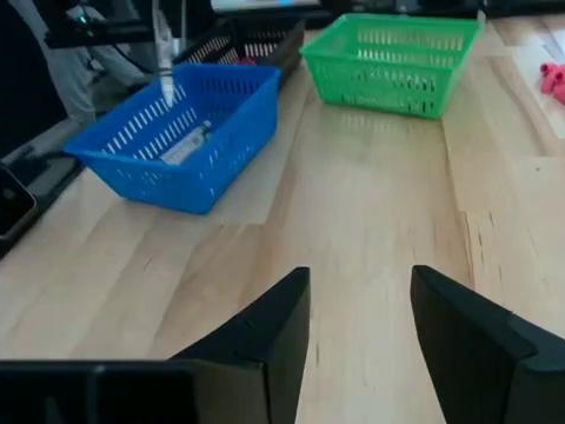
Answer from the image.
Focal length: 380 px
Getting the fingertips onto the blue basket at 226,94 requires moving 4 in to the left, 1 in up and 11 in forward.
